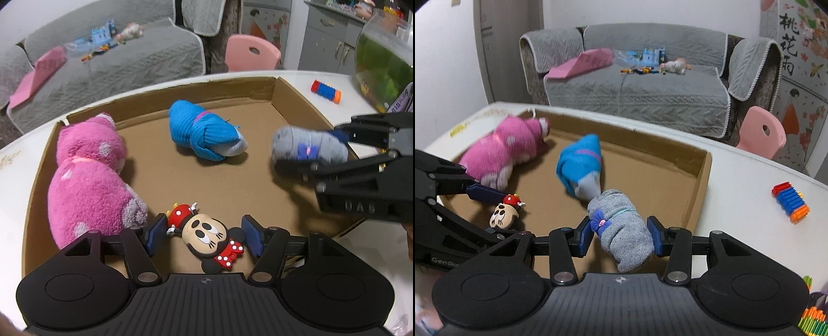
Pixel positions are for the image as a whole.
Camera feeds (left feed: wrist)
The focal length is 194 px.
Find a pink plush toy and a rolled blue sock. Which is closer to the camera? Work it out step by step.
Pink plush toy: pixel (90, 176), depth ≈ 12.3 cm
Rolled blue sock: pixel (201, 134), depth ≈ 17.4 cm
Compare the depths: 12.3 < 17.4
Closer to the camera: pink plush toy
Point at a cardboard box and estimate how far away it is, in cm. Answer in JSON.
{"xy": [294, 101], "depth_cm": 22.6}
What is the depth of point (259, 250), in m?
0.10
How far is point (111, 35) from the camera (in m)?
0.89
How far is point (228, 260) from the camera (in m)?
0.13
